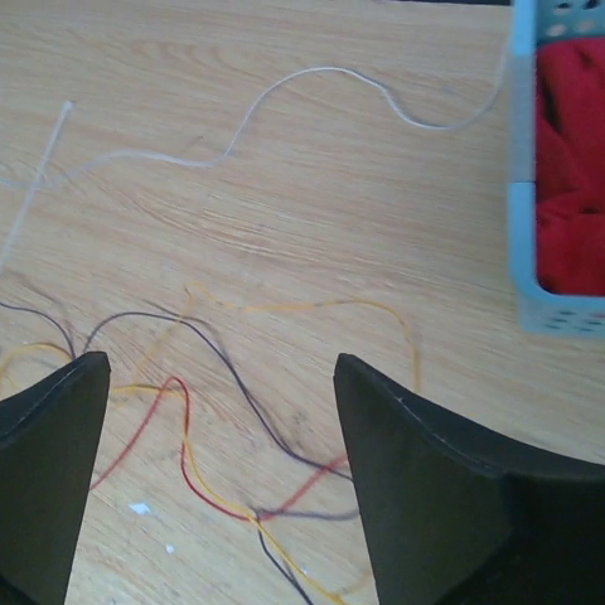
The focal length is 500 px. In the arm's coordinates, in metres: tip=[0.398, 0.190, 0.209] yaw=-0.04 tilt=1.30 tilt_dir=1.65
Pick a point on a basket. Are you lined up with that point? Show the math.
Basket: at (542, 22)
Going straight down, the gripper lands at: (352, 440)
Offset right in the picture ≈ 0.149 m
Offset up in the picture ≈ 0.232 m
Picture right, in the arm's axes = (cos(yaw), sin(yaw)) = (cos(-0.04), sin(-0.04)) = (0.999, -0.040)
Picture up, in the arm's axes = (-sin(yaw), cos(yaw)) = (0.040, 0.999)
Move = offset right * picture right + offset up * picture up = 0.149 * (0.999, -0.040) + 0.232 * (0.040, 0.999) = (0.158, 0.226) m
New position = tip + move = (0.398, 0.190) + (0.158, 0.226) = (0.556, 0.416) m
Distance to move = sqrt(0.158^2 + 0.226^2) = 0.276 m
Lined up (within 0.02 m)? 0.276 >= 0.02, so no
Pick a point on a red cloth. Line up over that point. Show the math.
Red cloth: at (587, 76)
Going straight down, the gripper lands at: (352, 440)
Offset right in the picture ≈ 0.161 m
Offset up in the picture ≈ 0.184 m
Picture right, in the arm's axes = (cos(yaw), sin(yaw)) = (cos(-0.04), sin(-0.04)) = (0.999, -0.040)
Picture up, in the arm's axes = (-sin(yaw), cos(yaw)) = (0.040, 0.999)
Move = offset right * picture right + offset up * picture up = 0.161 * (0.999, -0.040) + 0.184 * (0.040, 0.999) = (0.168, 0.177) m
New position = tip + move = (0.398, 0.190) + (0.168, 0.177) = (0.566, 0.367) m
Distance to move = sqrt(0.168^2 + 0.177^2) = 0.244 m
Lined up to begin with (within 0.02 m)? 0.244 >= 0.02, so no
